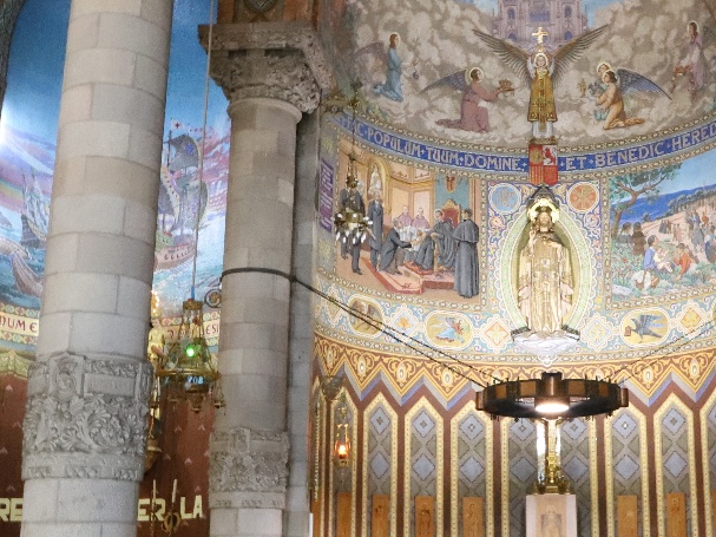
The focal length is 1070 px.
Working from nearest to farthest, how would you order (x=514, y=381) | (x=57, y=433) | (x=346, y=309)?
(x=57, y=433)
(x=514, y=381)
(x=346, y=309)

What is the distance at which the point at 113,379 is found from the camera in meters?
8.73

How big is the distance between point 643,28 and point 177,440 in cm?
1188

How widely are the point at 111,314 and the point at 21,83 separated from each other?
13.5 metres

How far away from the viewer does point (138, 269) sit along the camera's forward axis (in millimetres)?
9066

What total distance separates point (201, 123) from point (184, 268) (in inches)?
120

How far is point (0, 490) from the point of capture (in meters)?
19.6

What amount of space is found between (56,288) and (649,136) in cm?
1446

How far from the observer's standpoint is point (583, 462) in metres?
20.1

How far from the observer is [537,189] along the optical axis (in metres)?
20.9

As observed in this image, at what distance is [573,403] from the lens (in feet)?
48.7

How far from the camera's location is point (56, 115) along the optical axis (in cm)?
2162

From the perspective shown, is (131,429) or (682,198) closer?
(131,429)

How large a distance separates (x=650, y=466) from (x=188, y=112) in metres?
11.7

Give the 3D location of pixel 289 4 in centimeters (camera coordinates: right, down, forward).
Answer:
(-93, -373, 1554)

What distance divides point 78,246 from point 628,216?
1392 centimetres

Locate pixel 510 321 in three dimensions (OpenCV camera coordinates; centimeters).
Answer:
(299, 104, 2086)

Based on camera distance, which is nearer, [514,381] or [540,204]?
[514,381]

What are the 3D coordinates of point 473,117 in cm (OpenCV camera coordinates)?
(232, -302, 2139)

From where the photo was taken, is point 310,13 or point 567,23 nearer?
point 310,13

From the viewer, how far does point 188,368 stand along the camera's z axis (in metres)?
12.8

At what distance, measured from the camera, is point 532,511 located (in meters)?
18.5

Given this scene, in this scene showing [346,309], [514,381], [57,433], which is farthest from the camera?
[346,309]
